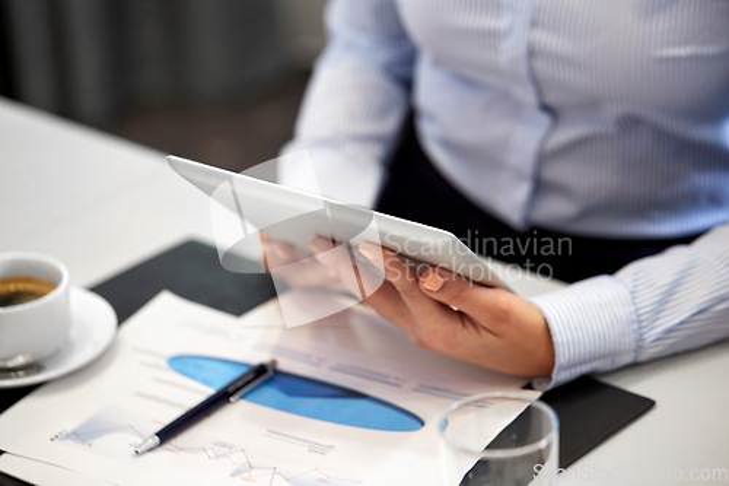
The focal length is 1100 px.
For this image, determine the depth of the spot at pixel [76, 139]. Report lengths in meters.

around 1.137 meters

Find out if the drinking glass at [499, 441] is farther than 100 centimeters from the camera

no

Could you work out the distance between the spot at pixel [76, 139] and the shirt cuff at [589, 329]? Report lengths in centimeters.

around 61.2 centimeters

